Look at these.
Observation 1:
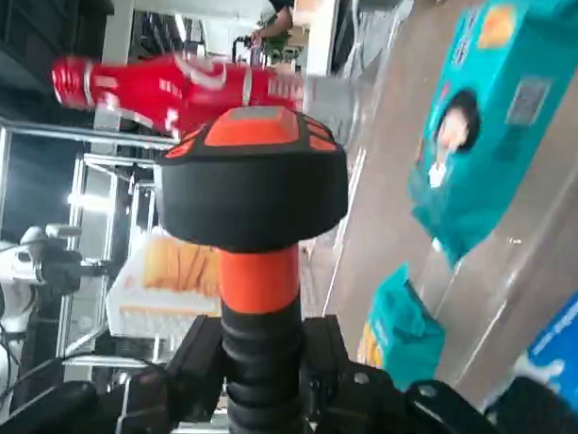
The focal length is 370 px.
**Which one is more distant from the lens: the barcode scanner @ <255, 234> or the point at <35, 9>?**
The point at <35, 9>.

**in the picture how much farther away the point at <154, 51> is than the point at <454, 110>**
About 597.0 centimeters.

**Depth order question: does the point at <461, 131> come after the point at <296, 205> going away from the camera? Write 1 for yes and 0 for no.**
1

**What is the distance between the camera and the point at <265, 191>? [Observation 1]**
About 8.6 centimeters.

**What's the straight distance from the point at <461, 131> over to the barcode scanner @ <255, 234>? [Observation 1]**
About 11.1 centimeters.

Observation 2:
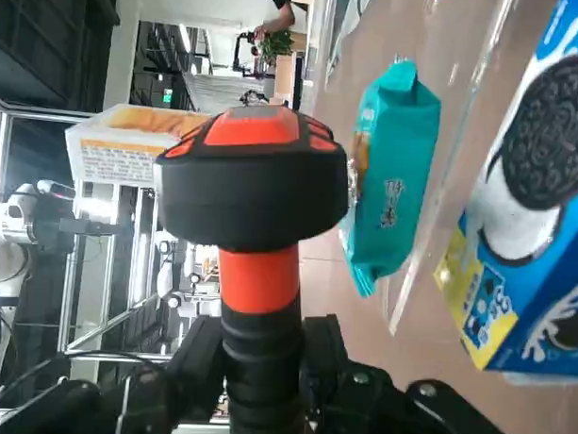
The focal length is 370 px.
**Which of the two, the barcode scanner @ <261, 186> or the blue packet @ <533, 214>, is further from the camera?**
The blue packet.

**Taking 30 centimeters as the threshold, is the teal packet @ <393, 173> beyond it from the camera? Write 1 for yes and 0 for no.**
0

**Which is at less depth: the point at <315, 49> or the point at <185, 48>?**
The point at <315, 49>.

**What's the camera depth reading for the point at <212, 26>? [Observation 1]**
About 592.0 centimeters.

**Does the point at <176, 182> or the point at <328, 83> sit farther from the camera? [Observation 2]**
The point at <328, 83>.

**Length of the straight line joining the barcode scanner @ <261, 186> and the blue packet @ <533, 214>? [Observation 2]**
About 9.9 centimeters.

